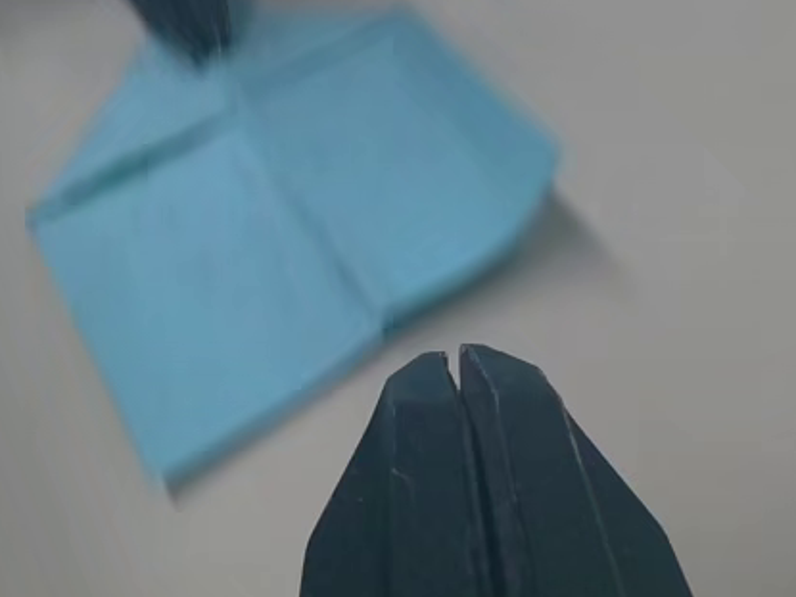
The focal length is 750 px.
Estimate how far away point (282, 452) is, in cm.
13.0
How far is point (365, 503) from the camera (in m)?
0.070
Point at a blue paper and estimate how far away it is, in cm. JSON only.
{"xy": [259, 210], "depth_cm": 16.2}
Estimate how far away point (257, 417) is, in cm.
13.5
